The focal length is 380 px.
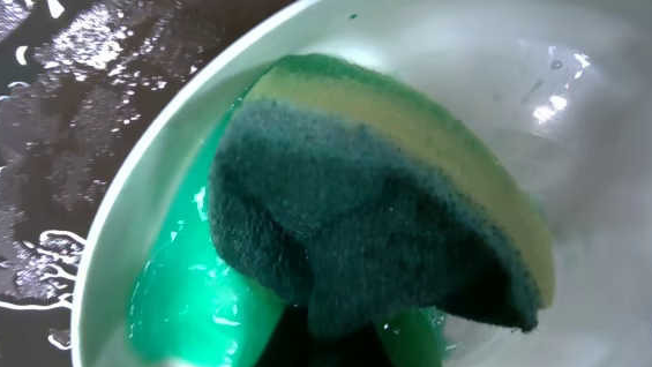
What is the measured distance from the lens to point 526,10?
7.6 cm

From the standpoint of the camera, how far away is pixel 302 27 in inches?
2.90

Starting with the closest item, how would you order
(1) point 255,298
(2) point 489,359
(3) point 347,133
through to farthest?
(3) point 347,133 < (1) point 255,298 < (2) point 489,359

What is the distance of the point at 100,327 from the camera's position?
9.2cm

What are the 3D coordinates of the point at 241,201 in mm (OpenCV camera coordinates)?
(-17, 4, 78)

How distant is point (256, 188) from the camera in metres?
0.076

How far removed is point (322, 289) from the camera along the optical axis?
0.075m

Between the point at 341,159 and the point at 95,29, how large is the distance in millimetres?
56

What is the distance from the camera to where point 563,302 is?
4.53 inches

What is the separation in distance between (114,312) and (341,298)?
5.9 centimetres

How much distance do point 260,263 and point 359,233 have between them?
2.3 centimetres

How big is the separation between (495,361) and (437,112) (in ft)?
0.285

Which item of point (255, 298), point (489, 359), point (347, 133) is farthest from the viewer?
point (489, 359)

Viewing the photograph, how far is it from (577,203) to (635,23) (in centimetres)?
4.5

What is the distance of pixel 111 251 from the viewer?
0.282 ft

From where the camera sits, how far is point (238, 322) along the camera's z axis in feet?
0.317

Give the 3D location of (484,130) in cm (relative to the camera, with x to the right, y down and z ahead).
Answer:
(3.8, -1.2, 8.8)

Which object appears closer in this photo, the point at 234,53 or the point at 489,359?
the point at 234,53

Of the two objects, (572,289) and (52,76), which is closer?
(52,76)

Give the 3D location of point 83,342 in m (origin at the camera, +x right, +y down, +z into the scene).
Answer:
(-0.059, 0.039, 0.091)

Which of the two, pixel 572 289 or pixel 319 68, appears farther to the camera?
pixel 572 289

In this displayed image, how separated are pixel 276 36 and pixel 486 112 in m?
0.050

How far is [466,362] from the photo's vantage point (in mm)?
118
